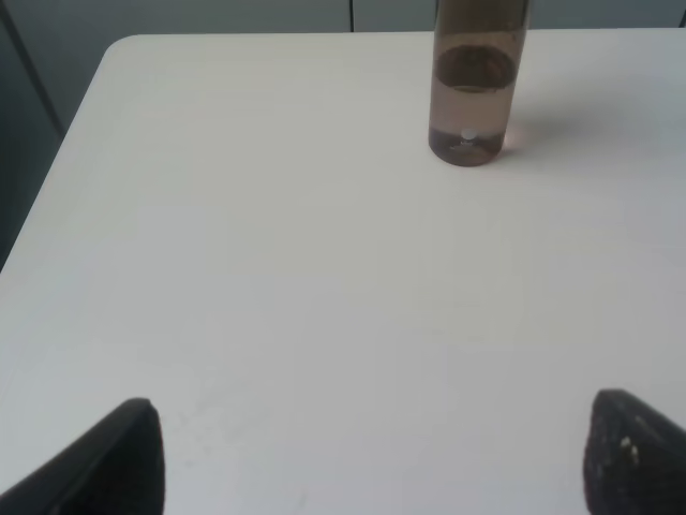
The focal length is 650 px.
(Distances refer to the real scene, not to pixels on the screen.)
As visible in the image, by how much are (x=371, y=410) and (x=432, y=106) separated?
9.58 inches

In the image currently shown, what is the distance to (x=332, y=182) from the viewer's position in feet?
1.67

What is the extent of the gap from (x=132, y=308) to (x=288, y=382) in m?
0.12

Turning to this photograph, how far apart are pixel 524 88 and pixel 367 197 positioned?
194 millimetres

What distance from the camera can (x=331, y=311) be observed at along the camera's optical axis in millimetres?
427

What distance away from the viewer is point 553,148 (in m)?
0.53

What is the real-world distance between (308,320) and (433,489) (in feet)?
0.43

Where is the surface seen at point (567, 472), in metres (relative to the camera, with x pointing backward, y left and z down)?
(-0.355, -0.122, 0.118)

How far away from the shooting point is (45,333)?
421mm

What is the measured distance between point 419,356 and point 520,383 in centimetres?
6.1

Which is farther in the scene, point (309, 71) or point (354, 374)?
point (309, 71)

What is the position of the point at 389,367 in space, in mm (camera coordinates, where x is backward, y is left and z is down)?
(-398, -29, 69)

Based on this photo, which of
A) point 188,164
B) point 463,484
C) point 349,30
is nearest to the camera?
point 463,484

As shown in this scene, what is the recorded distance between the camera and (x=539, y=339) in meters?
0.41

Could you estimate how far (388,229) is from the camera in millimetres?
474

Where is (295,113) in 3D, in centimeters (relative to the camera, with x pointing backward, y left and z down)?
(-56.8, 4.0, -12.2)

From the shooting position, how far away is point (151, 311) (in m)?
0.43

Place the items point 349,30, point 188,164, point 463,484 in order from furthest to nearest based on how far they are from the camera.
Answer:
point 349,30 → point 188,164 → point 463,484

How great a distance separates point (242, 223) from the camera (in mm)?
480

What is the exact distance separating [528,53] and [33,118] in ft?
2.26

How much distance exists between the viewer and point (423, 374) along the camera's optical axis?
395mm

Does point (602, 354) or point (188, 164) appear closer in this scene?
point (602, 354)

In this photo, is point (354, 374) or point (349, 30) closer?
point (354, 374)
